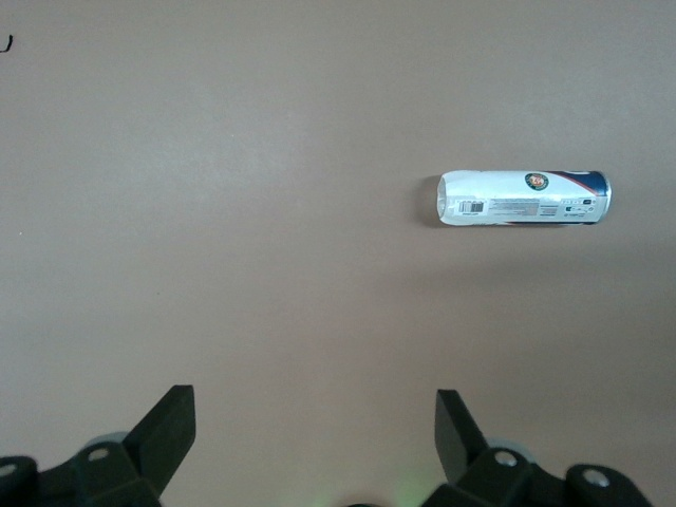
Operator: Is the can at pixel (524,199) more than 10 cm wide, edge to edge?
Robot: nope
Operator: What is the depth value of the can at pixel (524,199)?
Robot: Roughly 0.529 m from the viewpoint.
